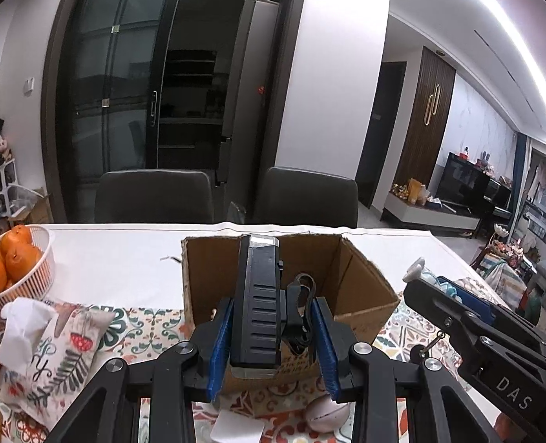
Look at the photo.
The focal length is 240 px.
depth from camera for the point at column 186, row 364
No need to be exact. Roughly 0.07 m from the viewpoint.
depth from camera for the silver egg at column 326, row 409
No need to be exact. Roughly 0.22 m from the viewpoint.
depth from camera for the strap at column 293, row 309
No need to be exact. Roughly 0.10 m from the viewpoint.
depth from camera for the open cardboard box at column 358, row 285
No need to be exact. Roughly 0.31 m from the viewpoint.
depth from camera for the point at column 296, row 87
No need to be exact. Roughly 1.23 m from the viewpoint.
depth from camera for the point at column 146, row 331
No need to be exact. Roughly 0.30 m from the viewpoint.
